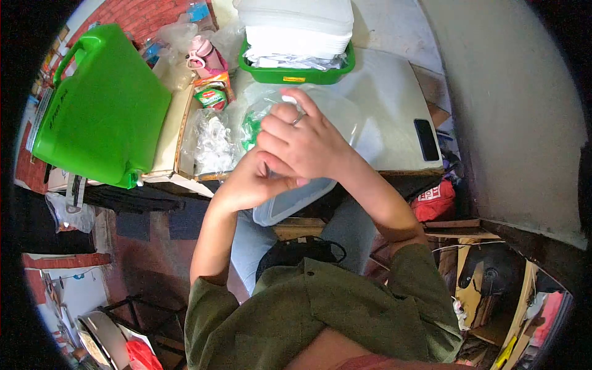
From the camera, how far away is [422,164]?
578 mm

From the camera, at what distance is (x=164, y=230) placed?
1.12 metres

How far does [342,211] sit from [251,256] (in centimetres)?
35.8

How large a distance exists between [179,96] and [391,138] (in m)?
0.72

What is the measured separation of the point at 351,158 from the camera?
9.76 inches

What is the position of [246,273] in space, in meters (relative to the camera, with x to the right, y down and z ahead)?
(-0.184, 0.266, 0.540)

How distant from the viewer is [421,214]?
1.19 metres

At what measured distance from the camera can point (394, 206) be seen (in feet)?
0.91

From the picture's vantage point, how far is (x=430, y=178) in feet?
2.21

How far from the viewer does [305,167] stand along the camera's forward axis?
0.22 m

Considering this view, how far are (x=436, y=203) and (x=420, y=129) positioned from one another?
0.78 meters

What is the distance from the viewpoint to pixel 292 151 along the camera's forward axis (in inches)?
8.11

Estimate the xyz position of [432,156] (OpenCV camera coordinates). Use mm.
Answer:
(479, -124, 584)

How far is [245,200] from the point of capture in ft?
0.74

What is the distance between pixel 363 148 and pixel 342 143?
0.40 m

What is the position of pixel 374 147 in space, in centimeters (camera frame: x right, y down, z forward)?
(23.6, -14.1, 60.0)
